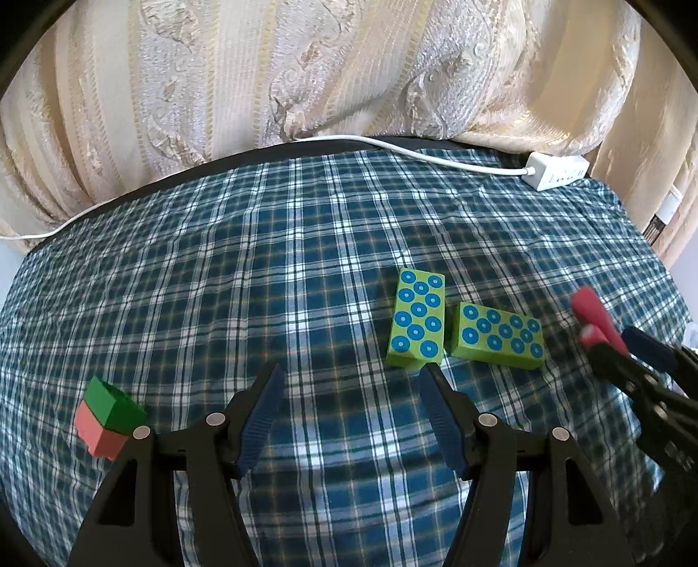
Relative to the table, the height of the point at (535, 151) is 45 mm.
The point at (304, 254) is 0 mm above the table.
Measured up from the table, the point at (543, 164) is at 39 mm.
